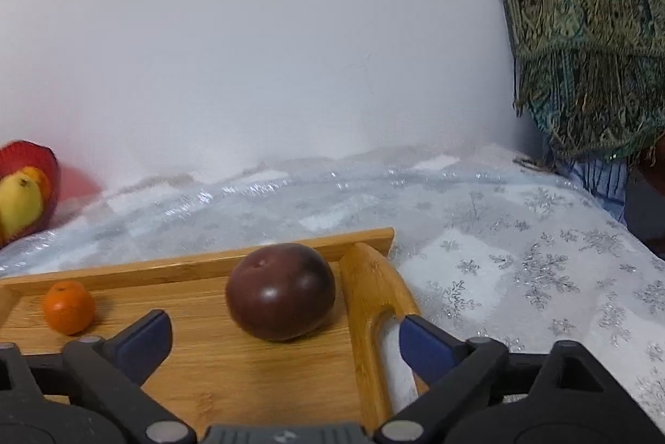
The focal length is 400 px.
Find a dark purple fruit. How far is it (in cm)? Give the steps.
Position in the image: (281, 292)
Opposite edges: (226, 300), (335, 285)
Size in the image = √((335 − 226)² + (300 − 285)²) = 110 px
True size ≈ 6.6 cm
Depth = focal length × true size ÷ size in the image = 400 × 6.6 ÷ 110 = 24.0 cm
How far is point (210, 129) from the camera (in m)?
0.595
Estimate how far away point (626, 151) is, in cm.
40.5
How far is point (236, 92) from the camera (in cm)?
56.7
